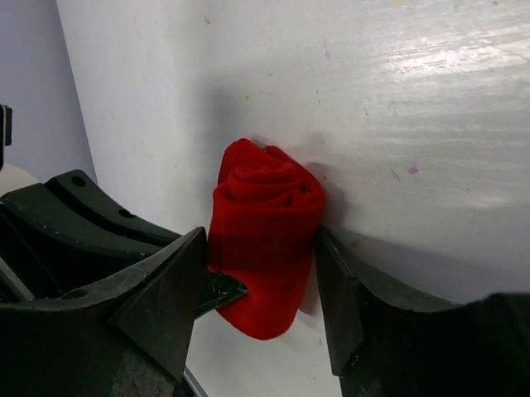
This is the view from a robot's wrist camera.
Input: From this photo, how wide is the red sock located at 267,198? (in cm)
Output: Approx. 4.6 cm.
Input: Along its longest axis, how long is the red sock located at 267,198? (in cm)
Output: Approx. 9.4 cm.
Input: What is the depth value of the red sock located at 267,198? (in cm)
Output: Approx. 13.3 cm.
